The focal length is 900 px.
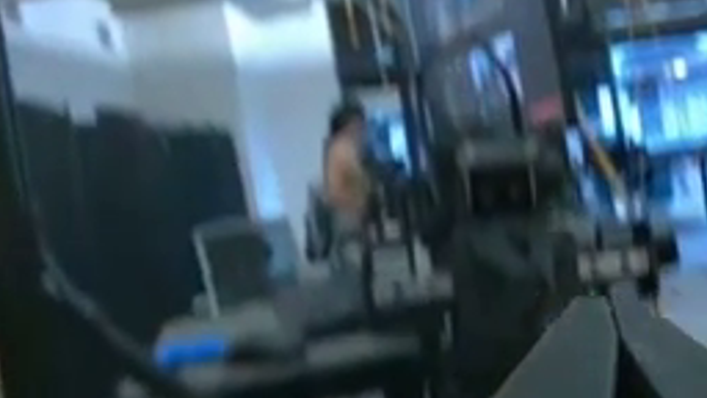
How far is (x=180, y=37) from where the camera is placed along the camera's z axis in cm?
404.2

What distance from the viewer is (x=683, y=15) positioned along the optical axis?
146.88 inches

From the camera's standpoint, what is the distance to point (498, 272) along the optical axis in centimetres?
51.3

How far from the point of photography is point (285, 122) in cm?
405.9

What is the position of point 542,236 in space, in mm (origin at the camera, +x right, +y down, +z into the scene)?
(116, 23, 541)

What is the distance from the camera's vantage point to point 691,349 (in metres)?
0.085

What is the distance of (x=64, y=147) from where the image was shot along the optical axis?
12.532 feet

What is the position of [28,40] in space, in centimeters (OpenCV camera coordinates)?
(-126.8, -64.0, 390.7)

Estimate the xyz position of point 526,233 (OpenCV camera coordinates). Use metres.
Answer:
(0.107, 0.021, 0.548)

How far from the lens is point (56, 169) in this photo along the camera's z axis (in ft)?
12.423

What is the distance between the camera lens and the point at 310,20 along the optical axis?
409.8 centimetres

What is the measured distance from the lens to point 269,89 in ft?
13.352

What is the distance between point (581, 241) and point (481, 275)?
0.072m
